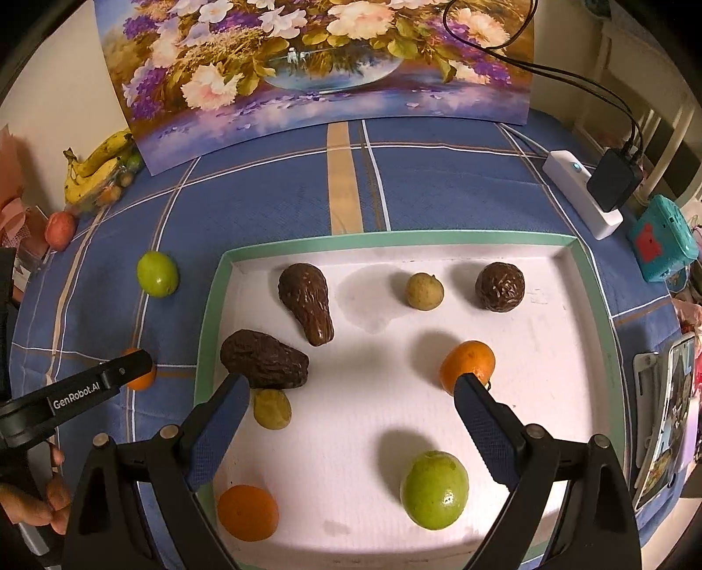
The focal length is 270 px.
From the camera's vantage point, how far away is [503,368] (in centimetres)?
15.5

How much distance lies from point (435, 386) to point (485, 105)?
35.7 cm

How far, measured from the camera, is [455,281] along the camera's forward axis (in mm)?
184

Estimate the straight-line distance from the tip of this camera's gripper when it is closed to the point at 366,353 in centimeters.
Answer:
4.2

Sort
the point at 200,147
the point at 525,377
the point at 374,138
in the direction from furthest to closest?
1. the point at 200,147
2. the point at 374,138
3. the point at 525,377

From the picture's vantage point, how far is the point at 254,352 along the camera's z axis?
14.8 centimetres

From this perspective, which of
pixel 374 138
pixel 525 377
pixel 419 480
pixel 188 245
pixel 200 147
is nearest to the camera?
pixel 419 480

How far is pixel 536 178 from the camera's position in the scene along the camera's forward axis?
8.91 inches

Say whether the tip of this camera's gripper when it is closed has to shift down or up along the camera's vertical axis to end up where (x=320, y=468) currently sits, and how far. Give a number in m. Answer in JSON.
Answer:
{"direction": "down", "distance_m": 0.066}

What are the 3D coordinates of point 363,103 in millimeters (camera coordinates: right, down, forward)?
(17, -245, 268)

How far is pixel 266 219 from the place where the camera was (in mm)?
221

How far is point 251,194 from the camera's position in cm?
23.9

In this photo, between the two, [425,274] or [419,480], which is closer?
[419,480]

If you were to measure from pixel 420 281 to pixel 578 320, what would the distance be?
0.144 metres

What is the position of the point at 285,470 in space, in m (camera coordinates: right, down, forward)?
(-0.040, 0.107, 0.142)

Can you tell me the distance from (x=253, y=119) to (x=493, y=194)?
296mm

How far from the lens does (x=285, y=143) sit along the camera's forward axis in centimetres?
27.7

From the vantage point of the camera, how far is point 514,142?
25.5 cm

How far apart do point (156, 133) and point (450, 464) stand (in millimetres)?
479

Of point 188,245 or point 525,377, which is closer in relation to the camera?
point 525,377

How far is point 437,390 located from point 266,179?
0.246 meters

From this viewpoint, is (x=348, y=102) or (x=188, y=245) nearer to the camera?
(x=188, y=245)

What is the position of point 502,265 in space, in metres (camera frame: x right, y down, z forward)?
(0.101, -0.023, 0.156)

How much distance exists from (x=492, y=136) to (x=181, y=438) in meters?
0.397

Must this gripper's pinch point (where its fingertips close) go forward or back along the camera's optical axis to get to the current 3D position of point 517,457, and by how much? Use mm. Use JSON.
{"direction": "back", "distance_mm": 73}

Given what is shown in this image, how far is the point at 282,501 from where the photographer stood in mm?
133

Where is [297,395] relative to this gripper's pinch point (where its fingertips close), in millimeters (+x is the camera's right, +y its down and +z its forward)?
(-35, 24, 33)
